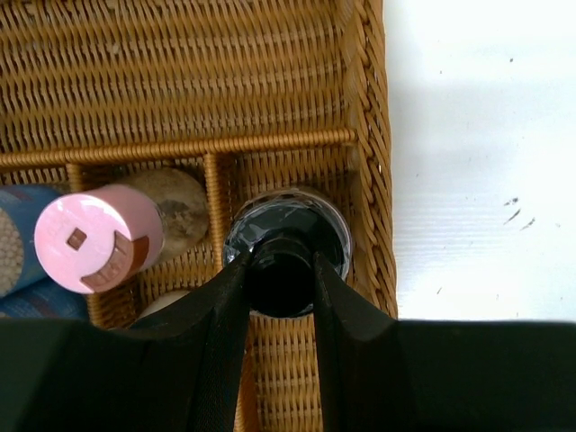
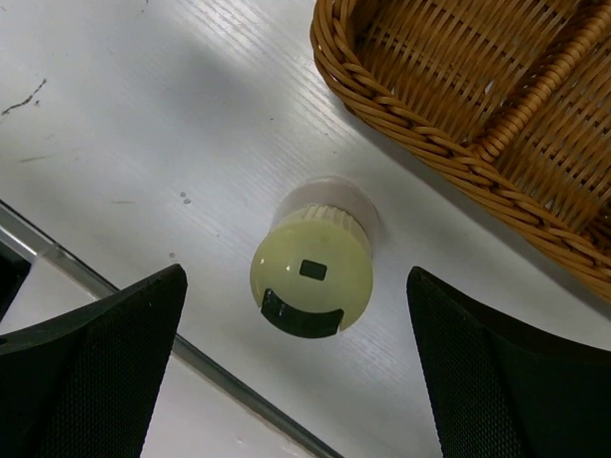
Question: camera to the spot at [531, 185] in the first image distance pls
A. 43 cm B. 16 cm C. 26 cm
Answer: C. 26 cm

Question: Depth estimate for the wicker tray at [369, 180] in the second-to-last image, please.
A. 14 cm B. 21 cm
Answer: B. 21 cm

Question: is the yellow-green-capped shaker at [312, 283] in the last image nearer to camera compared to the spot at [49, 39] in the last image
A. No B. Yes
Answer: B. Yes

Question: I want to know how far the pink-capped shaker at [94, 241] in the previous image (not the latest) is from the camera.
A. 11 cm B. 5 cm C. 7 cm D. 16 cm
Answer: D. 16 cm

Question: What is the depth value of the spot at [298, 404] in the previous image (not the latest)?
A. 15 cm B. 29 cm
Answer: B. 29 cm

